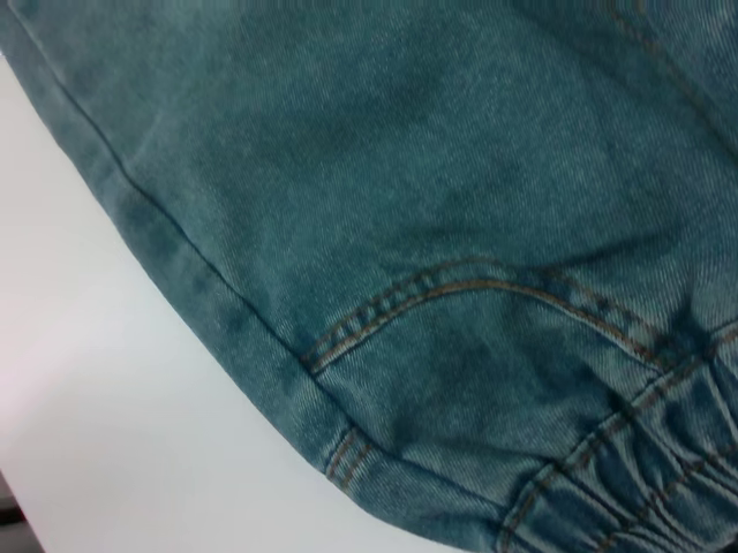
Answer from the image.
Input: Find the distance between the gathered waistband at x=645, y=472 and the camera. Not visible? Then just say "skip".
Output: 19.5 cm.
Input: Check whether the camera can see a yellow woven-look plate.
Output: No.
